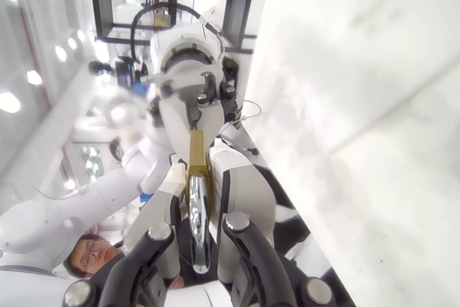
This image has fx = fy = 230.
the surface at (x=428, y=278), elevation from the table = 0.00 metres.
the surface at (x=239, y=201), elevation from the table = 0.19 metres.
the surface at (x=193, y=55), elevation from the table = 0.18 metres.
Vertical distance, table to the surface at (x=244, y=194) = 0.19 metres.
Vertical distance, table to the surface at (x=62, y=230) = 0.41 metres.
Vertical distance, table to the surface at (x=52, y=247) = 0.42 metres.
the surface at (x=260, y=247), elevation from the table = 0.19 metres.
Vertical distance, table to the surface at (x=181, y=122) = 0.20 metres.
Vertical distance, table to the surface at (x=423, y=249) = 0.00 metres.
